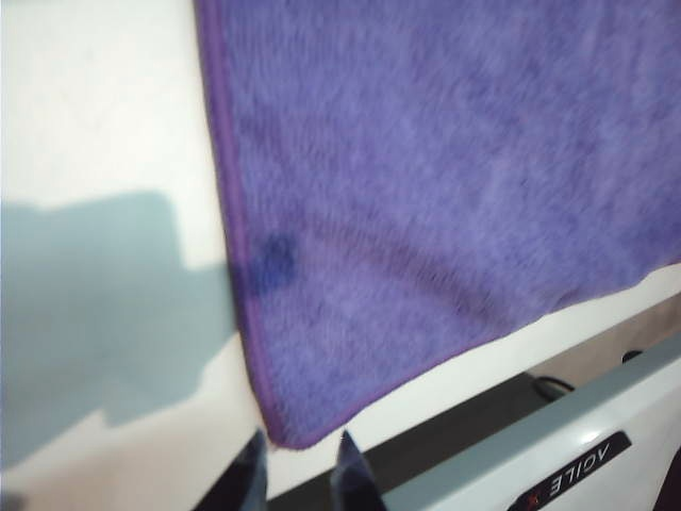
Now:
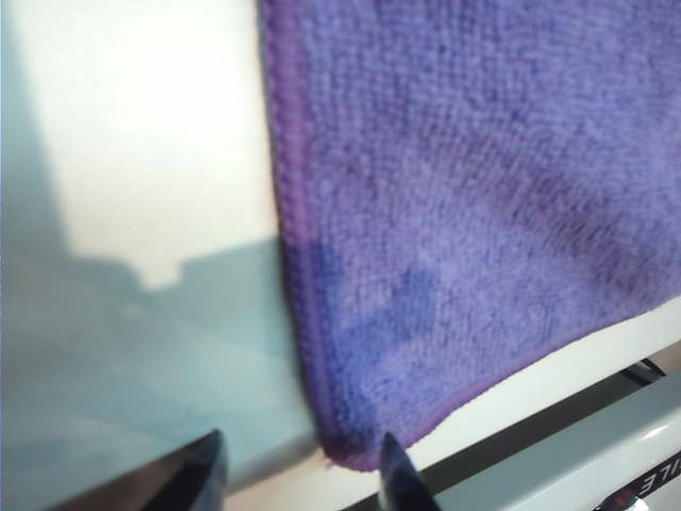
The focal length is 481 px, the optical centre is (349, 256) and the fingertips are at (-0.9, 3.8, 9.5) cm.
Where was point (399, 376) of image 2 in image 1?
[320, 381]
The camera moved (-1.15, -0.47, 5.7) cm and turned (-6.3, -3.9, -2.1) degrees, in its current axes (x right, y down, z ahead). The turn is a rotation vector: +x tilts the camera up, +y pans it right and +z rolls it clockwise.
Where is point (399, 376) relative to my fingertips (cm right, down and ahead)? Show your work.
Match in image 1: (320, 381)
Lens distortion: small
Without the rotation = (320, 381) rotated by (6.3, 3.9, 2.1) degrees = (350, 325)
Disparity in y = 325 - 376 = -51 px
Pixels from centre = 325 - 256 = 69 px
Depth = (focal length * move down - pixels from centre * move ahead) / disparity = (481 * (-0.47) - 69 * 5.7) / (-51) = (-226.07 - 393.3) / (-51) = -619.37 / (-51) = 12.1 cm
Right of the camera = (x - centre x) * depth / focal length = (399 - 349) * 12.1 / 481 = 1.3 cm
Down from the camera = (y - centre y) * depth / focal length = (376 - 256) * 12.1 / 481 = 3.0 cm
From the fingertips = (right, down, depth) - fingertips = (1.3, 3.0, 12.1) - (-0.9, 3.8, 9.5) = (2.2, -0.8, 2.6) cm
Between the fingers? no
